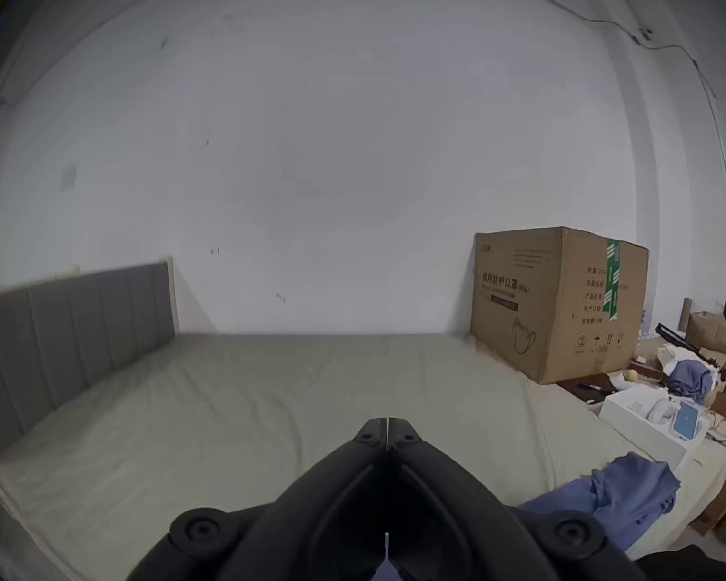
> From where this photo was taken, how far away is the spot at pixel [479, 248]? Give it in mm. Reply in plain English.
In this image, the depth of the spot at pixel [479, 248] is roughly 1199 millimetres.
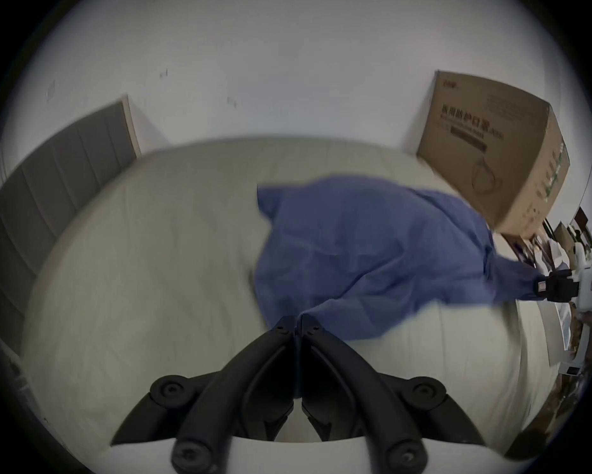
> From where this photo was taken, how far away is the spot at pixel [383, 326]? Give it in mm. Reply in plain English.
In this image, the depth of the spot at pixel [383, 326] is roughly 158 millimetres.
